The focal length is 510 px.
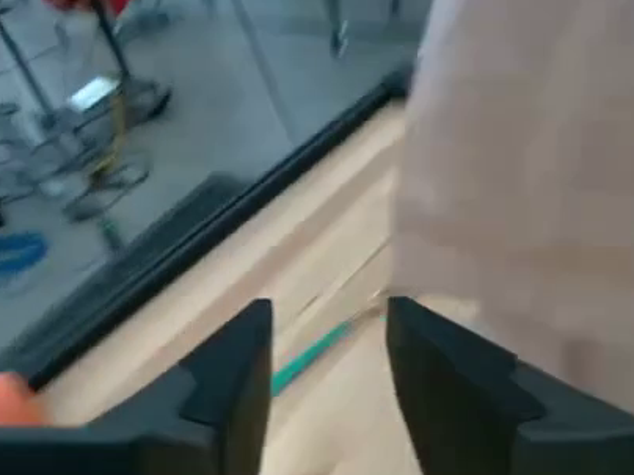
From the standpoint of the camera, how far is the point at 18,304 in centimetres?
179.0

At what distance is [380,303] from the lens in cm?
40.2

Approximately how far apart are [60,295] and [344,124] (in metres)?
1.561

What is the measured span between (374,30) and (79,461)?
3.574 m

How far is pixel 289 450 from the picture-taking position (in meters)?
0.318

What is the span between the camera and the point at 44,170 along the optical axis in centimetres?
248.4

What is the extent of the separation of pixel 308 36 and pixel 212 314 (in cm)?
329.9

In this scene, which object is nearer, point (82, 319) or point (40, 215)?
point (82, 319)

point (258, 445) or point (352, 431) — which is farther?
point (352, 431)

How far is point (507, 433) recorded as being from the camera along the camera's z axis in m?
0.061

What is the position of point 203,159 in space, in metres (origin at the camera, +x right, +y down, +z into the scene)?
(-0.544, -0.373, 2.384)

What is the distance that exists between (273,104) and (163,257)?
92.86 inches

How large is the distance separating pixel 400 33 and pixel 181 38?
1750 mm

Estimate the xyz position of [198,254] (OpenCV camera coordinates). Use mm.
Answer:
(-114, 17, 481)

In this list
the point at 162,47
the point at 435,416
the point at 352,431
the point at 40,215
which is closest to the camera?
the point at 435,416

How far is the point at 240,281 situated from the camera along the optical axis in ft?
1.474

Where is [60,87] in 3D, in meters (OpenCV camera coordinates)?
(-1.555, -0.912, 2.953)

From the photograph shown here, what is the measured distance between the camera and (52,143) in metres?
2.555

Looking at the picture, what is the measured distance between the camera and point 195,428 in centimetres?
5.4

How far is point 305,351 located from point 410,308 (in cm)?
28.7

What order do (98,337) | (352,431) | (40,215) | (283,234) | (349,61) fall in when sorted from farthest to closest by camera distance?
(349,61)
(40,215)
(283,234)
(98,337)
(352,431)

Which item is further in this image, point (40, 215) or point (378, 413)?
point (40, 215)

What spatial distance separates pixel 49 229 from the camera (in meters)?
2.136
